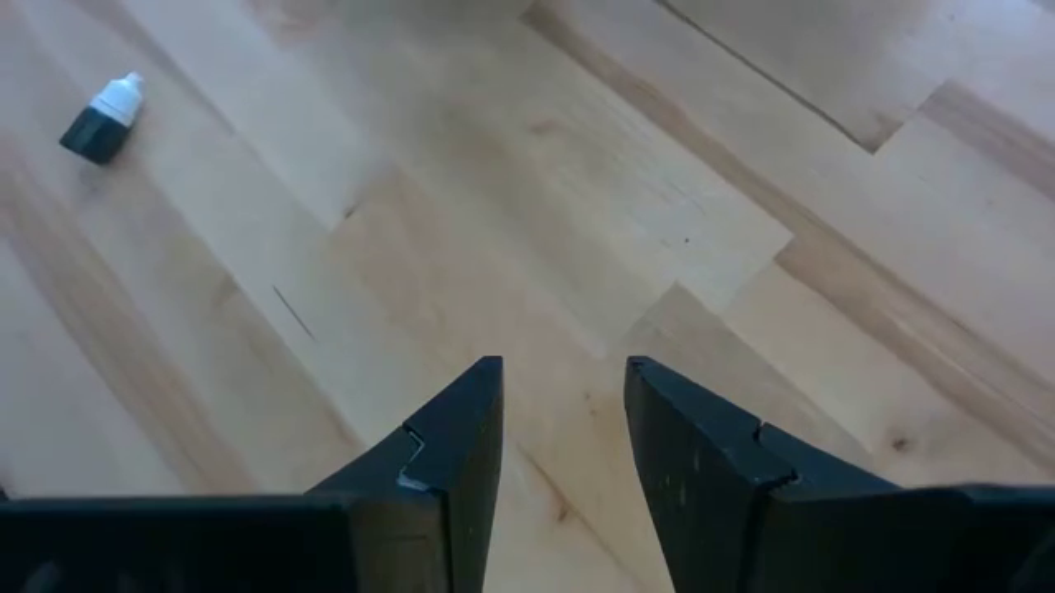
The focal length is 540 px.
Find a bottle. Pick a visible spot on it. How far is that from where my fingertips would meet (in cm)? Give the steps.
Where the fingertips would meet: pixel (577, 387), depth ≈ 10.9 cm
Bottle: pixel (96, 134), depth ≈ 25.9 cm
Forward = object depth − fingertip depth = 25.9 − 10.9 = 15.0 cm
Right of the fingertips ≈ -21.9 cm
Down from the fingertips ≈ -9.7 cm
Total distance = √(forward² + right² + down²) = √(15.0² + (-21.9)² + (-9.7)²) = 28.3 cm
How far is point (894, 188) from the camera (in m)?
0.203
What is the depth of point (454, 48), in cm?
25.0
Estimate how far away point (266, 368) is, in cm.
23.4
